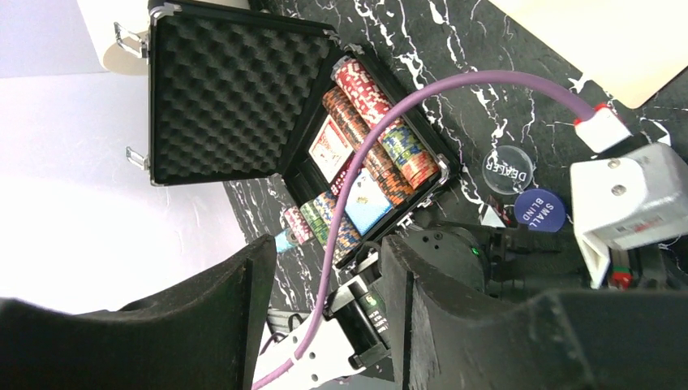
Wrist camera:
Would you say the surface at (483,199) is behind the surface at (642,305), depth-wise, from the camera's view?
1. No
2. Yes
2. Yes
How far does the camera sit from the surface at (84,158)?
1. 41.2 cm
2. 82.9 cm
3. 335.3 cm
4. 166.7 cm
2. 82.9 cm
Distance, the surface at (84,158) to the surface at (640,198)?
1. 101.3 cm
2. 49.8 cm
1. 101.3 cm
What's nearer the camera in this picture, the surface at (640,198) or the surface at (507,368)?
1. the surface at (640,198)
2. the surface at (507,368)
2. the surface at (507,368)
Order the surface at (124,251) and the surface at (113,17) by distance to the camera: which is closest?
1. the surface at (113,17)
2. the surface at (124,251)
1. the surface at (113,17)
